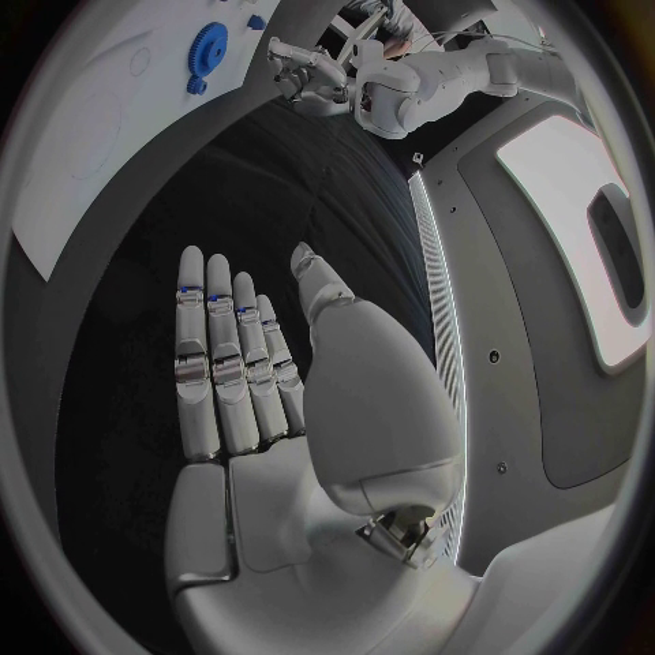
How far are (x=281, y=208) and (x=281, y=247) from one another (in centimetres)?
16.6

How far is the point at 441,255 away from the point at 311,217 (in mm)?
1686

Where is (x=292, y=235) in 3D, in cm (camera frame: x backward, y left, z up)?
(-73.2, 12.6, 31.0)

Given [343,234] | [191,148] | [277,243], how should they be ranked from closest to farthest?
1. [191,148]
2. [277,243]
3. [343,234]

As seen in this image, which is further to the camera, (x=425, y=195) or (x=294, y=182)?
(x=425, y=195)

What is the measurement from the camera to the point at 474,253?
1.367m

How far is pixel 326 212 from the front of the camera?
36.02 inches

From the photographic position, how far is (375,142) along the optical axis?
192.7 centimetres

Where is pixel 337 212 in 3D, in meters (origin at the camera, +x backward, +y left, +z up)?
(-0.979, -0.089, 0.532)

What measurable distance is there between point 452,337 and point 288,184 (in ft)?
5.421

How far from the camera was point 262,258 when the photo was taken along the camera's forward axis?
2.030 ft

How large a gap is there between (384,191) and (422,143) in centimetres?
147.8

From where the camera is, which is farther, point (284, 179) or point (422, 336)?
point (422, 336)

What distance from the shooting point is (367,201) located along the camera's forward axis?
1273mm

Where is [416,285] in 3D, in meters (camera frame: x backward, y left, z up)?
(-1.589, -0.901, 0.311)

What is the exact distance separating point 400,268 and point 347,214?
2.077ft

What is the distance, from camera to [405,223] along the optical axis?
1806 mm

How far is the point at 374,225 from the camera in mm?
1253

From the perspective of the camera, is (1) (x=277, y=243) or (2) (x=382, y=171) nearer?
(1) (x=277, y=243)

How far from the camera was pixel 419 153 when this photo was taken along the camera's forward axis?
209.2 centimetres

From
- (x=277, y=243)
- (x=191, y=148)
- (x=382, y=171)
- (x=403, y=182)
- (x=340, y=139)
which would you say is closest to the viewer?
(x=191, y=148)

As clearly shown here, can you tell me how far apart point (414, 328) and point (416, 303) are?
25.1 cm

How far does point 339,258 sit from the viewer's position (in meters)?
0.903
